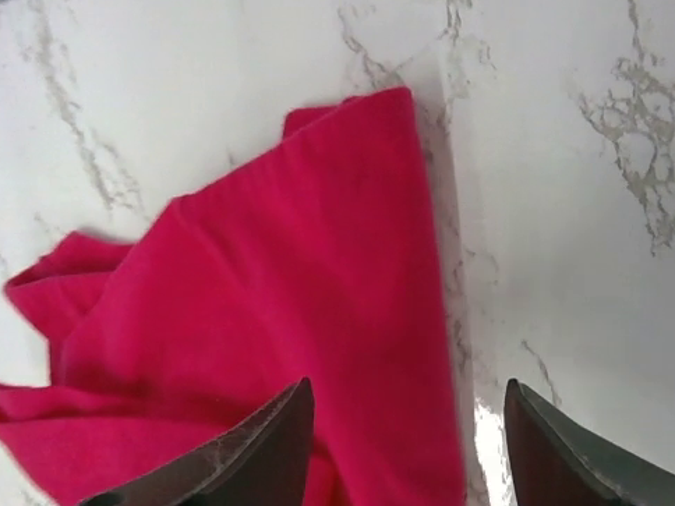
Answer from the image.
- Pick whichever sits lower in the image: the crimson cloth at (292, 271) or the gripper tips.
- The gripper tips
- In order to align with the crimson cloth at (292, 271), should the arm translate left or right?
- Left
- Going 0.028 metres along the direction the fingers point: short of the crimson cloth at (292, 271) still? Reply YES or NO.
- YES
